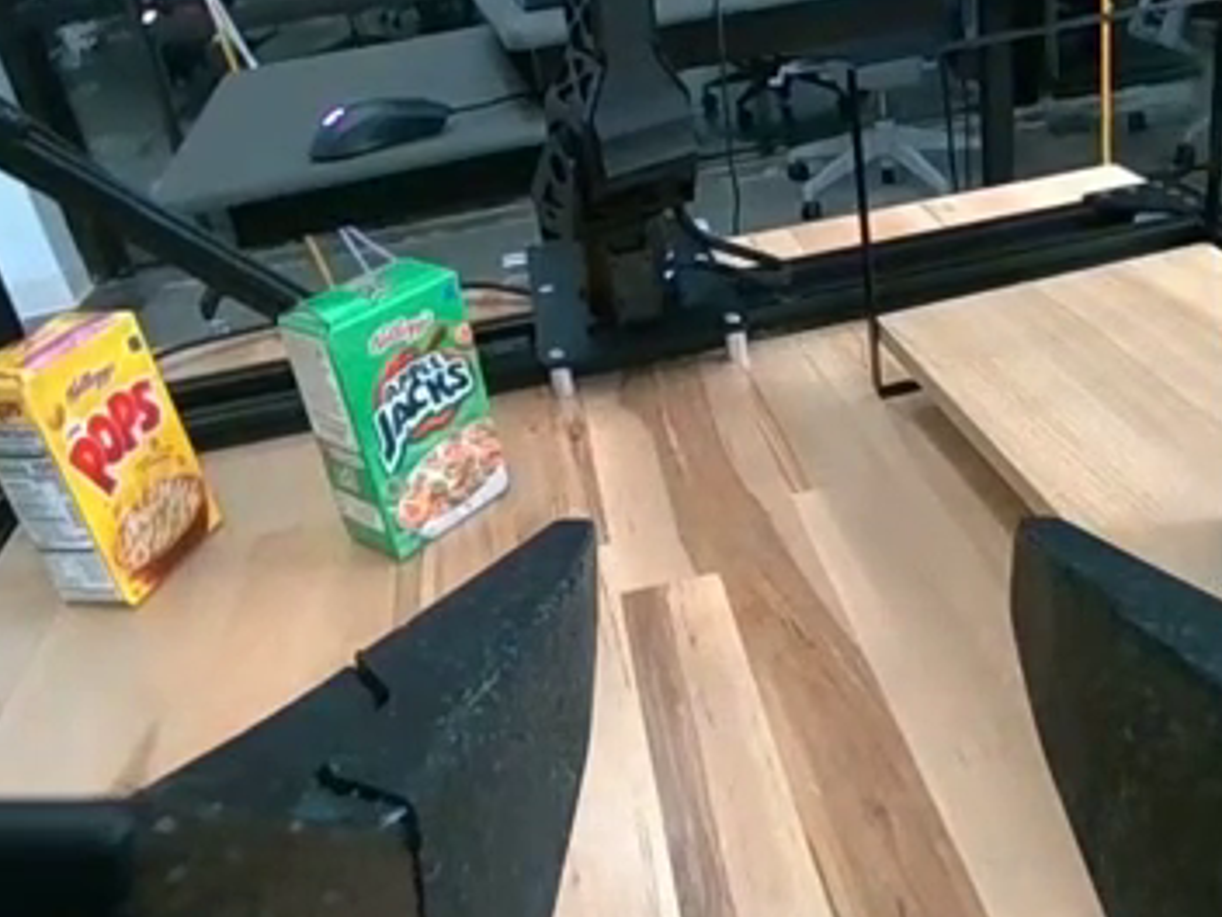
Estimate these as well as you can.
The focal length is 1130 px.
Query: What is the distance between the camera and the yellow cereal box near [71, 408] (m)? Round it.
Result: It's roughly 0.50 m from the lens.
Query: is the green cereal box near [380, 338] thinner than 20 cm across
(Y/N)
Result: Y.
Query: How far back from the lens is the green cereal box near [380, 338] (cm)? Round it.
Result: 48 cm or so.
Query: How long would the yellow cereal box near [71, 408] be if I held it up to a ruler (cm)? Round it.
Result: 13 cm.
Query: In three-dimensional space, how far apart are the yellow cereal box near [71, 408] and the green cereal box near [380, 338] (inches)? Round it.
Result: ~6 in
